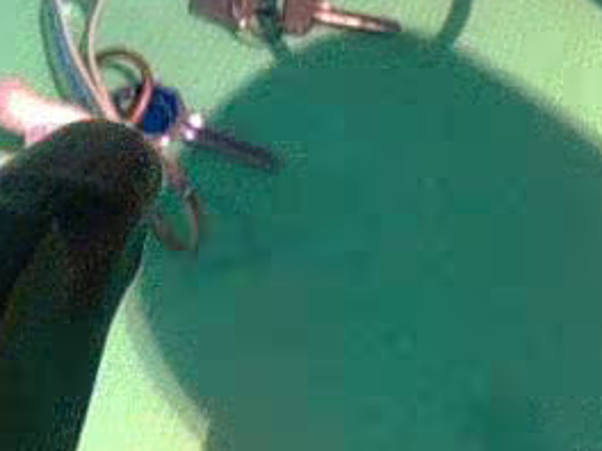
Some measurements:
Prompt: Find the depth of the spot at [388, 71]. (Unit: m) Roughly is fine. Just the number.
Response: 0.28

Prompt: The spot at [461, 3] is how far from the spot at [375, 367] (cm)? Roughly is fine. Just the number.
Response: 13

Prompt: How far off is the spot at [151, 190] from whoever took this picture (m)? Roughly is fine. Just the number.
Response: 0.10

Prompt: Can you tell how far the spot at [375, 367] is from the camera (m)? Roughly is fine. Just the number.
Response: 0.24

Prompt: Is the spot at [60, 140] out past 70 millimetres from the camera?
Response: Yes

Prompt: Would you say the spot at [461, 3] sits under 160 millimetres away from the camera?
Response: No

